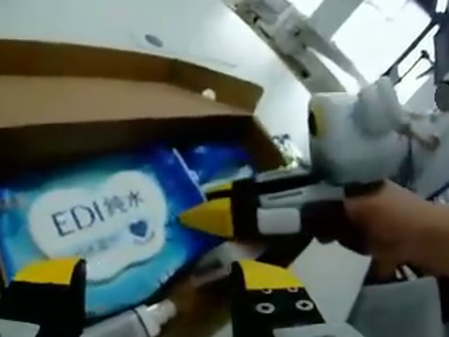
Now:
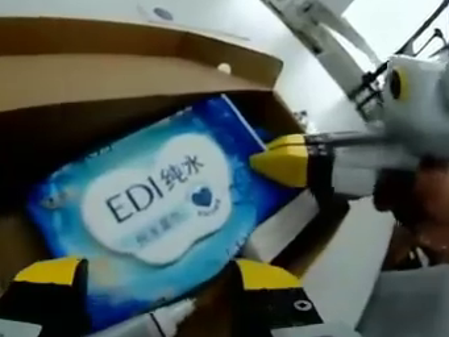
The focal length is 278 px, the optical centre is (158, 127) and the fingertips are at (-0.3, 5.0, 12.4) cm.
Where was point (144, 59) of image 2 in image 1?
[135, 84]
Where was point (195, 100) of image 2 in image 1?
[179, 125]
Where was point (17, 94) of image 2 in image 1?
[23, 111]
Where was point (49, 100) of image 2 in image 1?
[52, 119]
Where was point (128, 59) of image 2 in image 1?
[121, 83]
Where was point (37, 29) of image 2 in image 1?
[39, 52]
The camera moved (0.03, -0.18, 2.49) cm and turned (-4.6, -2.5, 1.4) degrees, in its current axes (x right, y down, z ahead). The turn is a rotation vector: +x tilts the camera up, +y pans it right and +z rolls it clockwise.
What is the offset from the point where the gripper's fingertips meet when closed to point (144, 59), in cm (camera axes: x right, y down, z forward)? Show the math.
In image 1: (135, 84)
Lens distortion: small
With the camera's turn undone = (135, 84) rotated by (4.6, 2.5, -1.4) degrees = (146, 61)
Disparity in x = 146 - 144 = 2 px, too small to triangulate
Depth by eye ~ 32.4 cm
Right of the camera = (x - centre x) * depth / focal length = (144 - 158) * 32.4 / 278 = -1.6 cm
Down from the camera = (y - centre y) * depth / focal length = (59 - 127) * 32.4 / 278 = -7.9 cm
Offset = (right, down, depth) - fingertips = (-1.6, -7.9, 32.4) - (-0.3, 5.0, 12.4) = (-1.3, -12.9, 20.0) cm
Would the fingertips close on that exact spot? no
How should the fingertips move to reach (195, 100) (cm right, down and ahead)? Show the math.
In image 1: (179, 125)
Lens distortion: small
With the camera's turn undone = (179, 125) rotated by (4.6, 2.5, -1.4) degrees = (191, 102)
Disparity in x = 191 - 195 = -4 px, too small to triangulate
Depth by eye ~ 22.0 cm
Right of the camera = (x - centre x) * depth / focal length = (195 - 158) * 22.0 / 278 = 2.9 cm
Down from the camera = (y - centre y) * depth / focal length = (100 - 127) * 22.0 / 278 = -2.1 cm
Offset = (right, down, depth) - fingertips = (2.9, -2.1, 22.0) - (-0.3, 5.0, 12.4) = (3.2, -7.1, 9.6) cm
Would the fingertips close on that exact spot? no
